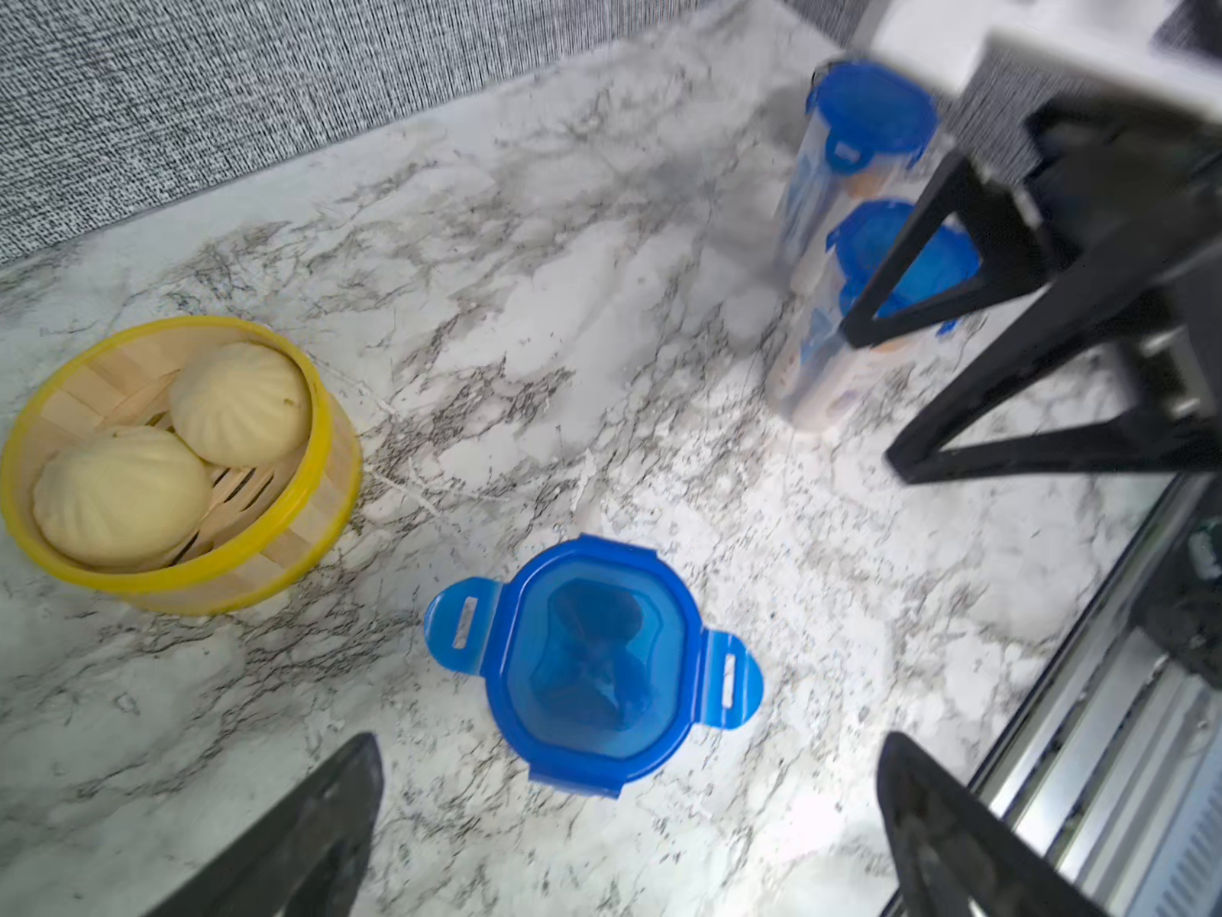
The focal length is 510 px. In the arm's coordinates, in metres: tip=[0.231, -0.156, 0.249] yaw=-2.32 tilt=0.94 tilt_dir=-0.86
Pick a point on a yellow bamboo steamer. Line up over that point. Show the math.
Yellow bamboo steamer: at (277, 513)
Spot straight below the gripper: (580, 749)
Offset right in the image ≈ -0.160 m
Offset up in the image ≈ 0.105 m
Image right, in the arm's axes = (cos(yaw), sin(yaw)) = (cos(-2.32), sin(-2.32)) = (-0.681, -0.732)
Image up, in the arm's axes = (-sin(yaw), cos(yaw)) = (0.732, -0.681)
Move = offset right × image right + offset up × image up = -0.160 × (-0.681, -0.732) + 0.105 × (0.732, -0.681) = (0.186, 0.046) m
New position = tip + move = (0.231, -0.156) + (0.186, 0.046) = (0.417, -0.110) m
Distance to move = √(0.186² + 0.046²) = 0.192 m
Lined up before the move (within 0.02 m)? 0.192 ≥ 0.02, so no
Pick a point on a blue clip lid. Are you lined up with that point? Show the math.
Blue clip lid: at (593, 651)
Spot straight below the gripper: (580, 749)
Offset right in the image ≈ 0.004 m
Offset up in the image ≈ 0.030 m
Image right, in the arm's axes = (cos(yaw), sin(yaw)) = (cos(-2.32), sin(-2.32)) = (-0.681, -0.732)
Image up, in the arm's axes = (-sin(yaw), cos(yaw)) = (0.732, -0.681)
Move = offset right × image right + offset up × image up = 0.004 × (-0.681, -0.732) + 0.030 × (0.732, -0.681) = (0.019, -0.023) m
New position = tip + move = (0.231, -0.156) + (0.019, -0.023) = (0.250, -0.179) m
Distance to move = √(0.019² + (-0.023)²) = 0.030 m
Lined up (within 0.02 m)? 0.030 ≥ 0.02, so no
